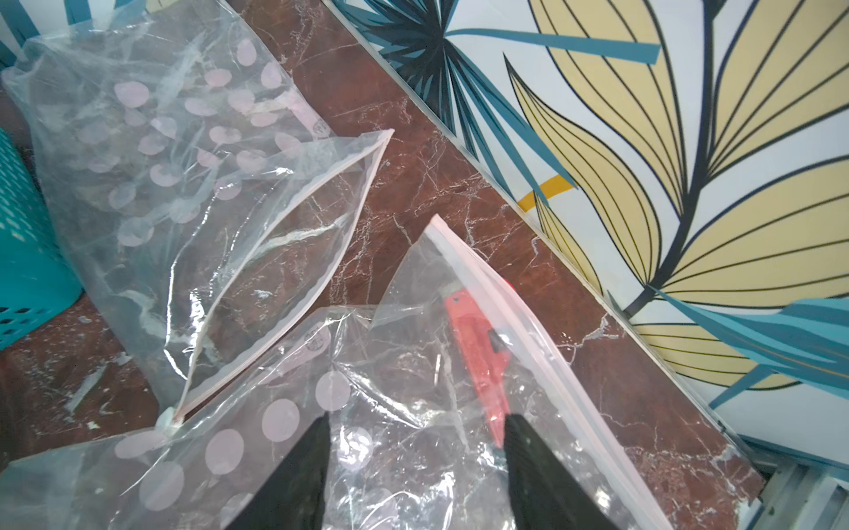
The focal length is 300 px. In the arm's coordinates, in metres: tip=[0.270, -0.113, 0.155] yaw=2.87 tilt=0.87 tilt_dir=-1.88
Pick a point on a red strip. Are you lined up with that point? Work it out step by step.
Red strip: at (478, 349)
Where the gripper would land, going straight down: (409, 412)
Gap right in the picture: about 0.052 m
Gap up in the picture: about 0.041 m
Picture right, in the arm's axes = (cos(yaw), sin(yaw)) = (cos(2.87), sin(2.87)) = (-0.963, 0.268)
Picture up, in the arm's axes = (-sin(yaw), cos(yaw)) = (-0.268, -0.963)
Move = gap right * picture right + gap up * picture up = 0.052 * (-0.963, 0.268) + 0.041 * (-0.268, -0.963) = (-0.061, -0.026) m
Goal = tip + move = (0.270, -0.113) + (-0.061, -0.026) = (0.209, -0.139) m
Distance to move = sqrt((-0.061)^2 + (-0.026)^2) = 0.066 m
Lined up (within 0.02 m)? 0.066 >= 0.02, so no
